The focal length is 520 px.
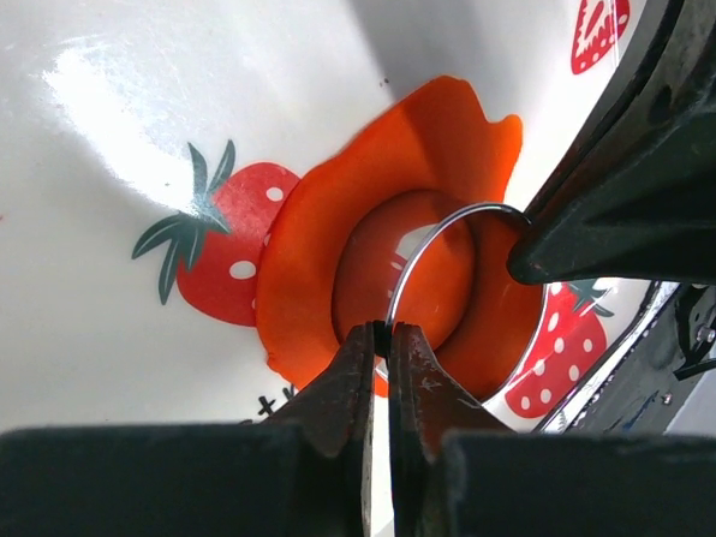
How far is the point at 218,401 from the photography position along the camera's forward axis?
0.503ft

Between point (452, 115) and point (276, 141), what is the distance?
0.209ft

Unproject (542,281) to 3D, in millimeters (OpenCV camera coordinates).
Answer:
(60, 4, 165)

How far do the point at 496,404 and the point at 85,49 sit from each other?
0.21 metres

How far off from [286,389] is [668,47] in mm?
137

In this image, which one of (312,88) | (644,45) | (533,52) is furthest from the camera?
(533,52)

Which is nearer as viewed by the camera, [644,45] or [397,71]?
[644,45]

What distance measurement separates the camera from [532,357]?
0.24 metres

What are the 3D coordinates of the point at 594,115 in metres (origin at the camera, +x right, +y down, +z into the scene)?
(0.064, -0.041, 0.135)

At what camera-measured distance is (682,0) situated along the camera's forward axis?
10.2 centimetres

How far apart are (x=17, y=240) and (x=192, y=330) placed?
4.6 cm

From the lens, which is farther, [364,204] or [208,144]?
[364,204]

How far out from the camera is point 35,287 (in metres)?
0.12

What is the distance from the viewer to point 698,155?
0.11m

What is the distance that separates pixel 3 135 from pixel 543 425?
258 mm

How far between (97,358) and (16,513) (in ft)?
0.36

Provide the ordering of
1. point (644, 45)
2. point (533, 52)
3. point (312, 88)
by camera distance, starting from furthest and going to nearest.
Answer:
1. point (533, 52)
2. point (312, 88)
3. point (644, 45)

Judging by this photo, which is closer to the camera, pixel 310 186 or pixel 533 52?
pixel 310 186

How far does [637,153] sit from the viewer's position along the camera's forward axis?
11.1 centimetres

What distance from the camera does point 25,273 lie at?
117 mm

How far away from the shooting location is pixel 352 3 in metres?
0.14

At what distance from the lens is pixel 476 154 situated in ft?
0.60

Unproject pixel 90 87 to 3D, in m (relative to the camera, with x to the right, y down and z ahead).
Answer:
(-0.057, -0.039, 0.114)
